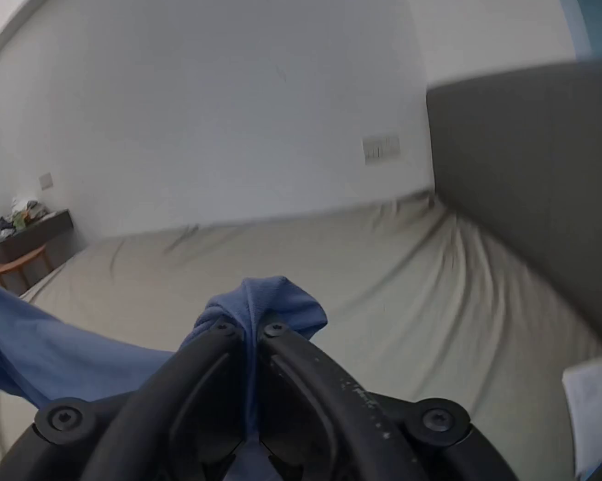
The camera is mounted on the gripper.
Operator: how much farther is point <84, 247> compared to point <246, 237>
Answer in cm. No need to be exact. Digits only.
Robot: 32
Operator: Depth to point <198, 186>, please. Answer in cm. No need to be exact. Digits only.
Robot: 124
Operator: Please verify whether the lens is less than 80 centimeters from point <319, 342>.
Robot: Yes.
